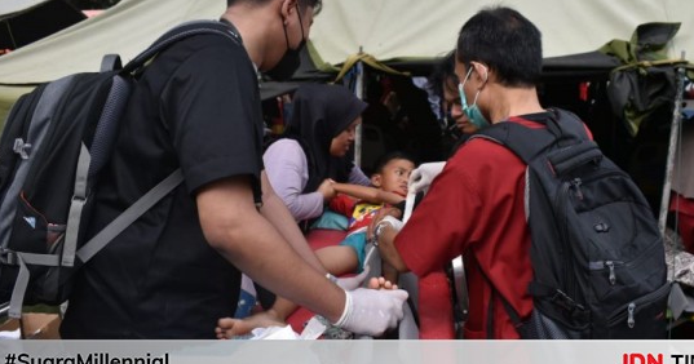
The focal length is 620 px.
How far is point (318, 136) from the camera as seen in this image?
365 cm

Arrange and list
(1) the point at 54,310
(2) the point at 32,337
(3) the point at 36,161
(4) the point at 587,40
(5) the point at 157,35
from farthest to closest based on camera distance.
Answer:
(5) the point at 157,35, (4) the point at 587,40, (1) the point at 54,310, (2) the point at 32,337, (3) the point at 36,161

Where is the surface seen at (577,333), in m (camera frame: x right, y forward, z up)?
(0.63, 1.69, -0.42)

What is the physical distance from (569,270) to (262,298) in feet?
3.56

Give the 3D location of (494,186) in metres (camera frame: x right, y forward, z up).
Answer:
(0.42, 1.75, -0.01)

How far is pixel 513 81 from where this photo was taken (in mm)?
1958

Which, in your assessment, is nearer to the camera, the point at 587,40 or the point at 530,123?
the point at 530,123

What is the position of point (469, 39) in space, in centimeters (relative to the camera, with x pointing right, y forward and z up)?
(40, 200, 46)

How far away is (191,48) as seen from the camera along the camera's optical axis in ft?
4.63

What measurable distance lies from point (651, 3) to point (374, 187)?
2320mm

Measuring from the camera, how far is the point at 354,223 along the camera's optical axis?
3.58 meters

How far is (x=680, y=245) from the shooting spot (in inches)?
164

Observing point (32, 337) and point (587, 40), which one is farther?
point (587, 40)

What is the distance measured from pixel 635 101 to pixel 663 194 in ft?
2.10

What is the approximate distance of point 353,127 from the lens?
12.5ft

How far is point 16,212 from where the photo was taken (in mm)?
1419

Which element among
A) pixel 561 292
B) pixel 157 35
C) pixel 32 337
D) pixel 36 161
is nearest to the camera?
pixel 36 161

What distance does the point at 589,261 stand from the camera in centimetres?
164

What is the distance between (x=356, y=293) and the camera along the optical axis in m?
1.70

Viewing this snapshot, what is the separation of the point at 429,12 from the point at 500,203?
3.03 metres

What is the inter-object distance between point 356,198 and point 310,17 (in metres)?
2.00

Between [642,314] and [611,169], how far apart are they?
1.38 ft
